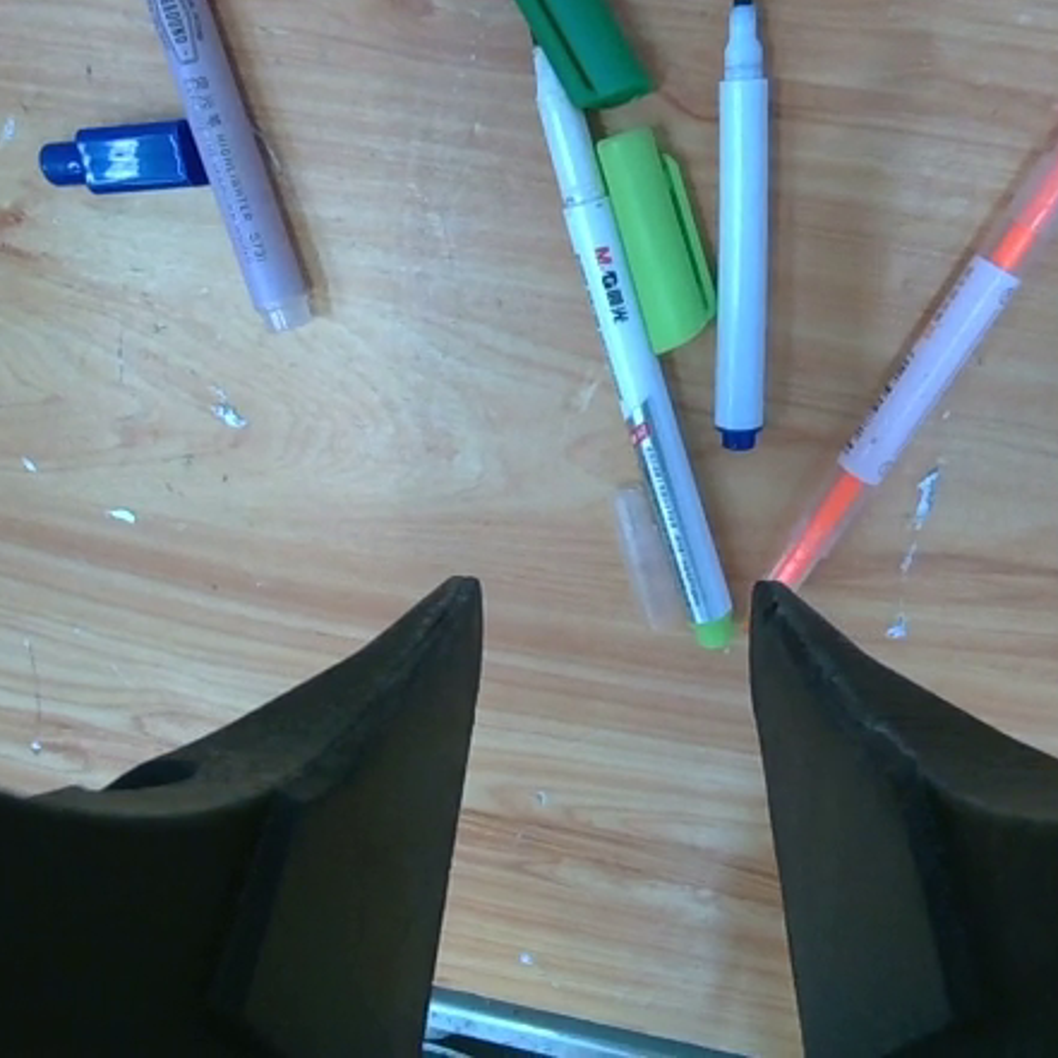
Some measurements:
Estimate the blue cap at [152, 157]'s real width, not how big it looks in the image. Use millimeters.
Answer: 12 mm
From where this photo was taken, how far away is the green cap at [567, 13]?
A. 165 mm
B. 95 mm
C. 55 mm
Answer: A
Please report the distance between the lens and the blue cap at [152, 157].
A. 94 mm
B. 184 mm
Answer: B
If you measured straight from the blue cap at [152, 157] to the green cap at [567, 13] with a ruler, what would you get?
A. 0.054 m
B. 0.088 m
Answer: B
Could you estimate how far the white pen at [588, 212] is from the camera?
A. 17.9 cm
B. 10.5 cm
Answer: A
